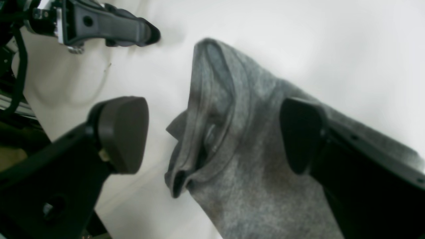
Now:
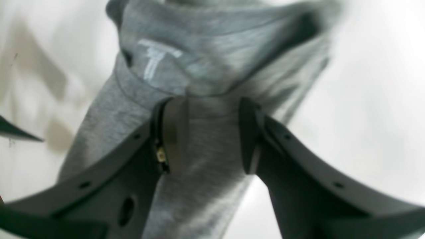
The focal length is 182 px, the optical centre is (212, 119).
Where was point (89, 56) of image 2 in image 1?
[173, 61]
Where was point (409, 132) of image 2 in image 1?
[386, 90]
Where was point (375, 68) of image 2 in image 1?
[360, 57]
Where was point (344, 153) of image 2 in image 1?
[348, 105]
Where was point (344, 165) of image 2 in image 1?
[349, 111]
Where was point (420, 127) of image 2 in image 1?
[392, 87]
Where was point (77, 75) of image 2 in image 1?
[163, 73]
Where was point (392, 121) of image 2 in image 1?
[375, 84]
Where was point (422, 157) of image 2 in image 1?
[397, 103]
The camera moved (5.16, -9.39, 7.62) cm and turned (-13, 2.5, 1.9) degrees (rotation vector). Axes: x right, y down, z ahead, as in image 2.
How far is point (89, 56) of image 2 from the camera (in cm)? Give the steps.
Same point in image 1: (173, 61)
Lens distortion: small
Without the rotation = (173, 61) rotated by (13, -2.5, -1.9) degrees = (157, 12)
Disparity in x = 157 - 89 = 68 px
Pixels from centre = 157 - 212 = -55 px
Depth = (focal length * move right - pixels from centre * move ahead) / disparity = (182 * 5.16 - (-55) * 7.62) / 68 = (939.12 - (-419.1)) / 68 = 1358.22 / 68 = 20.0 cm
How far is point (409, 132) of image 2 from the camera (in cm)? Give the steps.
Same point in image 1: (386, 90)
Lens distortion: small
Without the rotation = (386, 90) rotated by (13, -2.5, -1.9) degrees = (381, 41)
Disparity in y = 41 - 132 = -91 px
Pixels from centre = 41 - 119 = -78 px
Depth = (focal length * move down - pixels from centre * move ahead) / disparity = (182 * (-9.39) - (-78) * 7.62) / (-91) = (-1708.98 - (-594.36)) / (-91) = -1114.62 / (-91) = 12.2 cm
